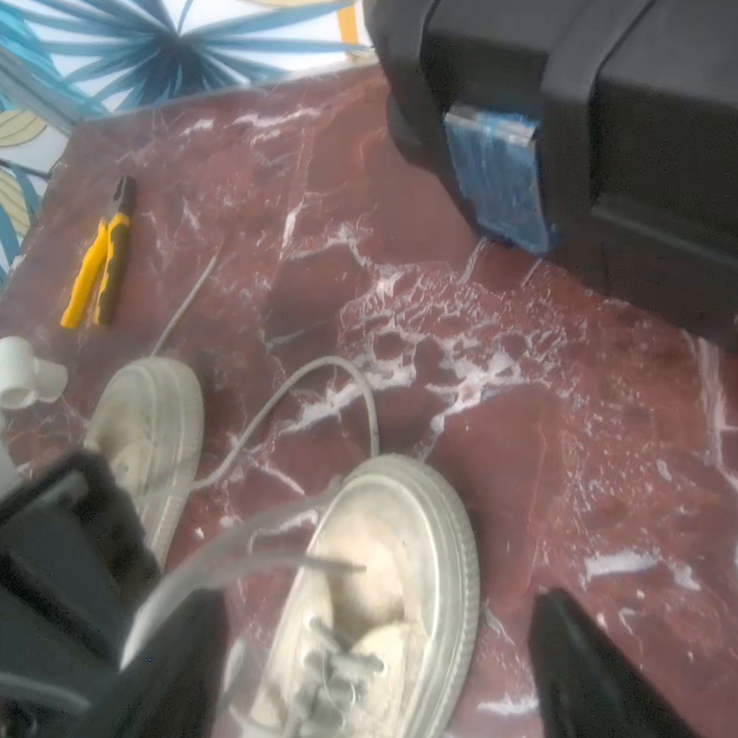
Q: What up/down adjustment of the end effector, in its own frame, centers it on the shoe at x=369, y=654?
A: Down: 146 millimeters.
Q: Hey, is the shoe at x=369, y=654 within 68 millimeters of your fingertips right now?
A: Nope.
